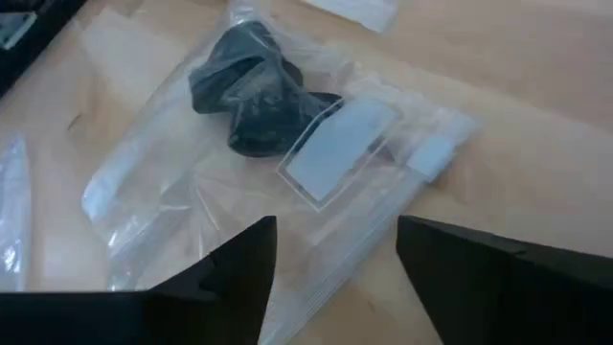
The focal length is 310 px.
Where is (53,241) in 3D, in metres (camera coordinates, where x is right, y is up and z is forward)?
(-0.165, -0.044, 0.198)

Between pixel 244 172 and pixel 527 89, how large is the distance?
121mm

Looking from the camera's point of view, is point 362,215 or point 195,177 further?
point 195,177

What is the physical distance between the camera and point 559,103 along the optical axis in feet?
0.34

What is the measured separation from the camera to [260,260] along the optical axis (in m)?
0.08

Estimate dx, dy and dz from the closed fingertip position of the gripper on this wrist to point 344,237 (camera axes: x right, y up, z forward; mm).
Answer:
(3, -6, 9)

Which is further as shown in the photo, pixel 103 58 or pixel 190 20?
pixel 103 58

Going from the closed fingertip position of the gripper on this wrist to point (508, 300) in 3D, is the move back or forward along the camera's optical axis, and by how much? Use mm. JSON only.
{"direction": "back", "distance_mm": 53}

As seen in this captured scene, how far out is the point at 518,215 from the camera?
3.80 inches

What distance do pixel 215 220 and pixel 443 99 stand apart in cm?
11.4

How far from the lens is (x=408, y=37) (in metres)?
0.14

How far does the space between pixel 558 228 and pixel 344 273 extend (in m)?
0.07

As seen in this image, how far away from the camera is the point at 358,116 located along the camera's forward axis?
13.6 centimetres

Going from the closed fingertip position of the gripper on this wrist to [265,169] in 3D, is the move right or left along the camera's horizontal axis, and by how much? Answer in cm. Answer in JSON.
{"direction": "left", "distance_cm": 3.1}

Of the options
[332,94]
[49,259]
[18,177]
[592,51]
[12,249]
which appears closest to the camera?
[592,51]

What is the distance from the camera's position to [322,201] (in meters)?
0.13

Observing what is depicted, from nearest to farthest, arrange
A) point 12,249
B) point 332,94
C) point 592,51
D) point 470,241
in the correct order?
point 470,241
point 592,51
point 332,94
point 12,249

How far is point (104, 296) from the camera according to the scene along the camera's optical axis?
0.04 m

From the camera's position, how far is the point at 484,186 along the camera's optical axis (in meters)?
0.10

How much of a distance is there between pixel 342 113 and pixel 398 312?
0.08 metres

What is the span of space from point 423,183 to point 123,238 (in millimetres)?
160

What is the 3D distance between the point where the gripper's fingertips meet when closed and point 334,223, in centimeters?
1.3

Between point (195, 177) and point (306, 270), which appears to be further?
point (195, 177)

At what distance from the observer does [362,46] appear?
0.15 meters

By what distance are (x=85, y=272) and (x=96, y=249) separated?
1.3 cm

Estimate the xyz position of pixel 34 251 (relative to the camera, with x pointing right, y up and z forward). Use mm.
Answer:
(-180, -52, 203)

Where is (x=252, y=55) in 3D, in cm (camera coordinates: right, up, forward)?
(-2.6, 5.5, 14.5)
